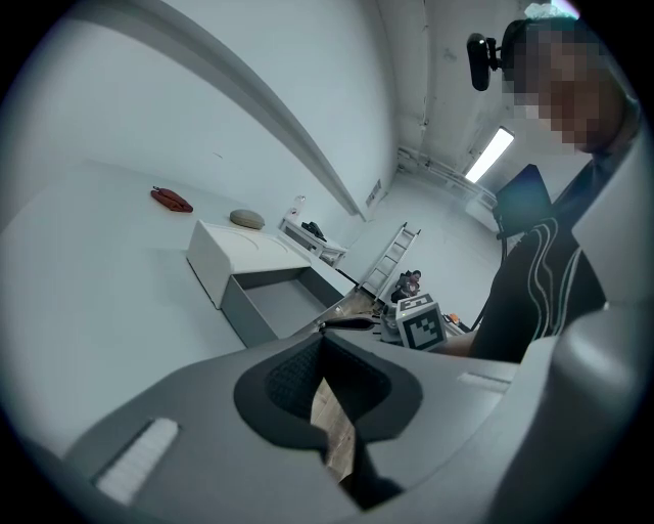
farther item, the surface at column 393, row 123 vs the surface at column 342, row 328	The surface at column 393, row 123.
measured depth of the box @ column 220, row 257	17.9 cm.
